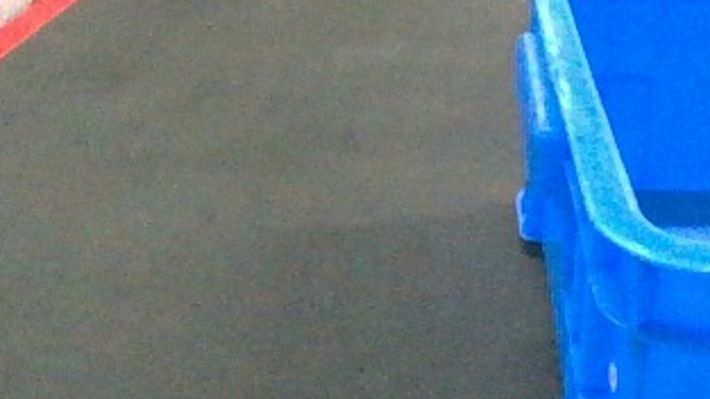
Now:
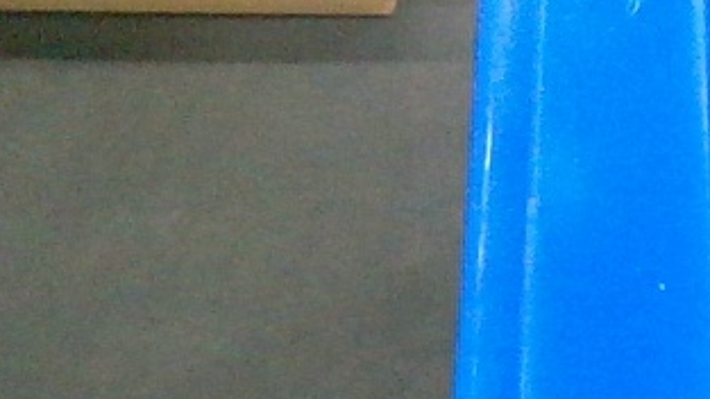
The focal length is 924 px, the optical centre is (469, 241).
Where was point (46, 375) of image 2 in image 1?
[329, 120]
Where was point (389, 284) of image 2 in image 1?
hidden
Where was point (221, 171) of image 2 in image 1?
[427, 27]
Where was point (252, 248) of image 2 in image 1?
[465, 66]
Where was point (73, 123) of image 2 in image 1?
out of view
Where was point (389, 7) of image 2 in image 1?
out of view
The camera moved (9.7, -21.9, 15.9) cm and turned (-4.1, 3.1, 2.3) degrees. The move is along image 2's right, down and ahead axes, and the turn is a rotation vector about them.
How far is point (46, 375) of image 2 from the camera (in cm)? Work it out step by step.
Same point in image 1: (329, 120)
Lens distortion: small
Corrected for the turn = (329, 120) rotated by (4.1, -3.1, -2.3) degrees = (269, 57)
Parallax in y = 57 - 375 = -318 px
Pixels from centre = 57 - 241 = -184 px
Depth = (focal length · move down - pixels from centre · move ahead) / parallax = (924 · (-21.9) - (-184) · 15.9) / (-318) = (-20235.6 - (-2925.6)) / (-318) = -17310 / (-318) = 54.4 cm
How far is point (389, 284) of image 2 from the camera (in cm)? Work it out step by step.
Same point in image 1: hidden, so can't triangulate
Depth by eye ≈ 61.6 cm
